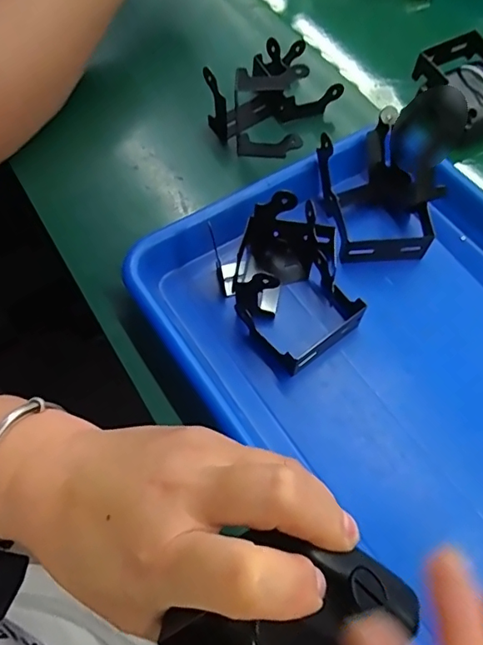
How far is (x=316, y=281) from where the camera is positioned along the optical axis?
351mm

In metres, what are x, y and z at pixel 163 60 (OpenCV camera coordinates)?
(-0.075, -0.251, 0.493)

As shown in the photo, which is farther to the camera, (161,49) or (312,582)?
(161,49)

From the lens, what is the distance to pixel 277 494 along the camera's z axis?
0.165m

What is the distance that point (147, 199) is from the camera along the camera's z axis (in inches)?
15.26

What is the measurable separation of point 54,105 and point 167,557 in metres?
0.378

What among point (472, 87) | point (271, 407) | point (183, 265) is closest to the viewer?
point (271, 407)

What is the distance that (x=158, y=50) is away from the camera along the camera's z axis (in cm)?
49.9

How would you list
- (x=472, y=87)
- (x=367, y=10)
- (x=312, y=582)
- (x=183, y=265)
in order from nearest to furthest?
(x=312, y=582) → (x=183, y=265) → (x=472, y=87) → (x=367, y=10)

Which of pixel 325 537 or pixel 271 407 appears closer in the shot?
pixel 325 537

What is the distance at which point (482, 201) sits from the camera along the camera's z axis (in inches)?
13.55

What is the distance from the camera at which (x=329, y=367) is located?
12.98 inches

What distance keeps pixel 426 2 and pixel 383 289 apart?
38.4 cm

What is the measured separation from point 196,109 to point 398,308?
0.254 meters

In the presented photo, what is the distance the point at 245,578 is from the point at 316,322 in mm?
212

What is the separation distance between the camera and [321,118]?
444 mm

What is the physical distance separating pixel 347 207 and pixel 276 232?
0.068m

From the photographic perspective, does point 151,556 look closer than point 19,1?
Yes

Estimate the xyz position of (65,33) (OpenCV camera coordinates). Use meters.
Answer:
(-0.135, -0.221, 0.395)

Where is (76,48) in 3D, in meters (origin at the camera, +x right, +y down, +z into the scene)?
(-0.130, -0.216, 0.407)

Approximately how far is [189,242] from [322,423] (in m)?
0.149

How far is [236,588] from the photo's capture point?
14.9 centimetres

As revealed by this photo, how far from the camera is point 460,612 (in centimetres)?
15.8
